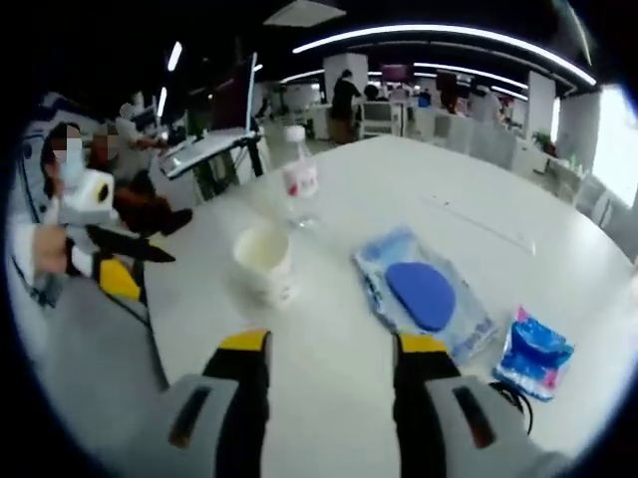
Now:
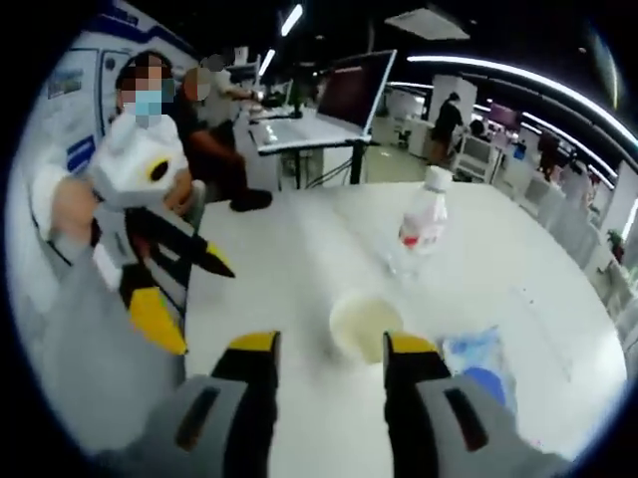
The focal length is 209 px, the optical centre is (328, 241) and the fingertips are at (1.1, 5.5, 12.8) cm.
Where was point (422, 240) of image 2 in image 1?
[300, 184]
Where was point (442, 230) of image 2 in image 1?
[316, 171]
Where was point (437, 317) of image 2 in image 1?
[345, 241]
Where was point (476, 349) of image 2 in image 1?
[390, 249]
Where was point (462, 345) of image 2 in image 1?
[373, 251]
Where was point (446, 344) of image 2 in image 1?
[357, 255]
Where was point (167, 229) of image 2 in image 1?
[118, 238]
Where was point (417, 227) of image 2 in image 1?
[292, 177]
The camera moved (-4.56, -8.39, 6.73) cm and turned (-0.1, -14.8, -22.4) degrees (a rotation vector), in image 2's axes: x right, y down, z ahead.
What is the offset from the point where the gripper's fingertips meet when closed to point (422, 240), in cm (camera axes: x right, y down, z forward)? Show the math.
In image 1: (300, 184)
Lens distortion: small
With the camera's turn undone = (300, 184) rotated by (0.1, 14.8, 22.4) degrees = (377, 187)
Parallax in y = 187 - 240 = -53 px
Pixels from centre = 187 - 241 = -54 px
Depth = (focal length * move down - pixels from centre * move ahead) / parallax = (209 * (-8.39) - (-54) * 6.73) / (-53) = (-1753.51 - (-363.42)) / (-53) = -1390.09 / (-53) = 26.2 cm
Right of the camera ≈ 12.6 cm
Down from the camera ≈ -0.2 cm
Offset = (right, down, depth) - fingertips = (12.6, -0.2, 26.2) - (1.1, 5.5, 12.8) = (11.5, -5.7, 13.4) cm
Between the fingers? no
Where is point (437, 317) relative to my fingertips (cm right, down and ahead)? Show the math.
In image 1: (345, 241)
Lens distortion: too large to triangulate
Estimated depth ≈ 26.0 cm
Right of the camera ≈ 15.8 cm
Down from the camera ≈ 11.0 cm
Offset = (right, down, depth) - fingertips = (15.8, 11.0, 26.0) - (1.1, 5.5, 12.8) = (14.7, 5.5, 13.2) cm
Between the fingers? no
